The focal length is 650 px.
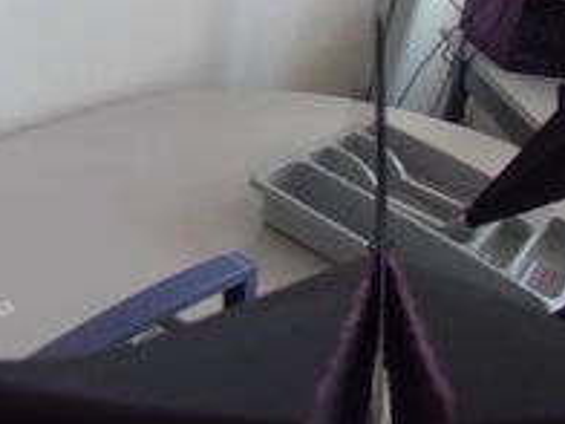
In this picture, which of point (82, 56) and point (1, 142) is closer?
point (1, 142)

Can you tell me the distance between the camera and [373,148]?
0.869 metres

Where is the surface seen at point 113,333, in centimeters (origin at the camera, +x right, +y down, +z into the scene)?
(-7.5, 5.5, 28.2)

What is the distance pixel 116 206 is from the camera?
73.2 cm

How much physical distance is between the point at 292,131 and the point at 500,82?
0.626 metres

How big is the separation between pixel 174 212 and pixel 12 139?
250 millimetres

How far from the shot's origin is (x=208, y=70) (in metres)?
1.110

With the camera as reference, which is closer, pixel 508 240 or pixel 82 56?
pixel 508 240

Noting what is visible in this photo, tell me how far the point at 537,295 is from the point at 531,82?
89.2 cm

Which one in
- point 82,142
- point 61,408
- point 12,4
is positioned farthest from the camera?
point 82,142

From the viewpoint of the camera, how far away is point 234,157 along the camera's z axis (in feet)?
2.880

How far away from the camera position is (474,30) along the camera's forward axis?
59.51 inches

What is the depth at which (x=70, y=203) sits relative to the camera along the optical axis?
0.716 meters

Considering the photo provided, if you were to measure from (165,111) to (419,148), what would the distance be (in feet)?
1.229

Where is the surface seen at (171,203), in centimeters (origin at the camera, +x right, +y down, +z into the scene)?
(-12.9, -0.8, 75.7)

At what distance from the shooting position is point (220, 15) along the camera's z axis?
1.064 meters

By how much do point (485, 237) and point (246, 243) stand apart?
0.272m

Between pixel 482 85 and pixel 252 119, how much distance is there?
71.1cm

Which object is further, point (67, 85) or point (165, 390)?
point (67, 85)

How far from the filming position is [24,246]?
639mm

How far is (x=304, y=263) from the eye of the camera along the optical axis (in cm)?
70.6

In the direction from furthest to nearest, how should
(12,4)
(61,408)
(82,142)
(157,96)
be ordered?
(157,96) → (82,142) → (12,4) → (61,408)

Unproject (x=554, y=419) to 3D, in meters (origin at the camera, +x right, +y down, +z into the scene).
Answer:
(0.018, 0.015, 0.040)
